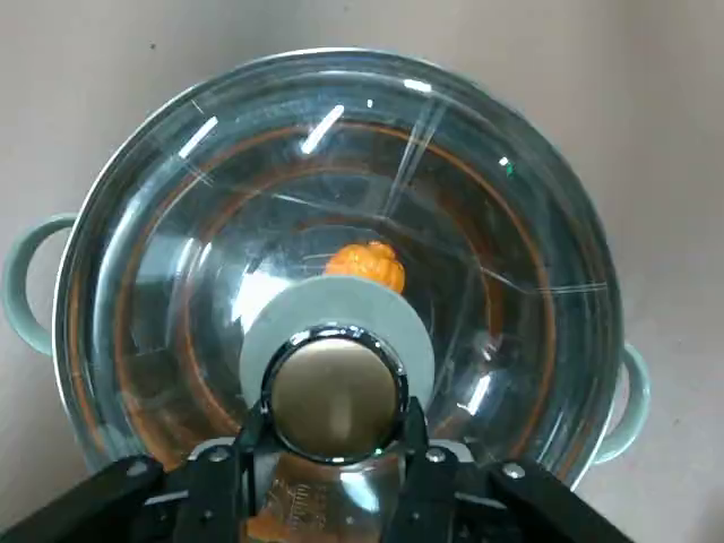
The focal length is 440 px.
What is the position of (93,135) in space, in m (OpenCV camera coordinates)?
(-0.194, -0.102, 0.312)

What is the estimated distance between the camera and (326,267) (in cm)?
22.3

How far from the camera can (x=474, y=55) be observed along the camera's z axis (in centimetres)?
31.9

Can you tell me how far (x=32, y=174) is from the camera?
12.28 inches

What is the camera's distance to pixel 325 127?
20.0 centimetres

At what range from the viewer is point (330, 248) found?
229mm

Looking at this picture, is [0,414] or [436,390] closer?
[436,390]

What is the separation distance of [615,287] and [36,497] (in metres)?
0.406

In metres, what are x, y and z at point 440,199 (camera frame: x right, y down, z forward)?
(0.037, -0.038, 0.212)

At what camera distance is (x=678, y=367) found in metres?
0.334

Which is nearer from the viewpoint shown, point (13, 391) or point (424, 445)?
point (424, 445)

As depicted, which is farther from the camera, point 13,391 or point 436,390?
point 13,391

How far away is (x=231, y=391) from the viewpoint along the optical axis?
0.709 feet

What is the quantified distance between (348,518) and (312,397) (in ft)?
0.295

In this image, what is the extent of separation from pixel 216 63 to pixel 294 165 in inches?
6.30

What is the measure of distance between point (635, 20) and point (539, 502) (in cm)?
37.1

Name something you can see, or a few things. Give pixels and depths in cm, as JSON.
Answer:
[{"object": "orange corn", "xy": [364, 260], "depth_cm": 21.8}]

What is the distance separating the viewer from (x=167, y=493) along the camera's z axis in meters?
0.101
